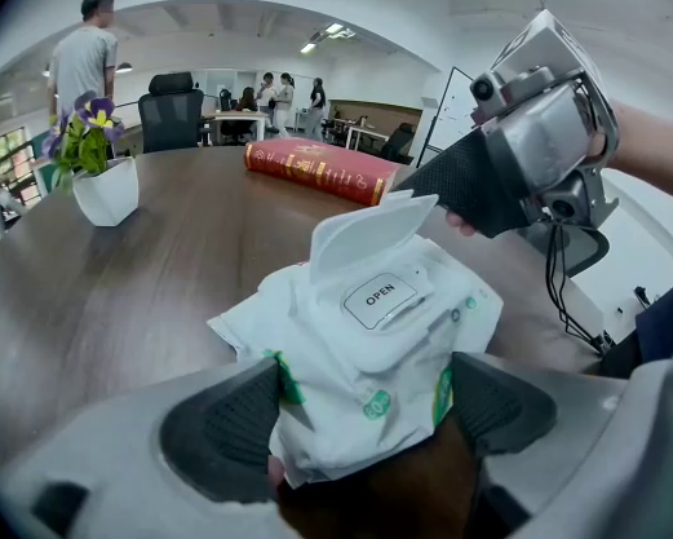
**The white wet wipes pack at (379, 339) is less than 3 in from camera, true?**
no

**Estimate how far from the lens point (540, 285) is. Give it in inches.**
8.7 in

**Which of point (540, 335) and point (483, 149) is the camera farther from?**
point (540, 335)

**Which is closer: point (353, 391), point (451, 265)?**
point (353, 391)

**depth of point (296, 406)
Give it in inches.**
3.6 in

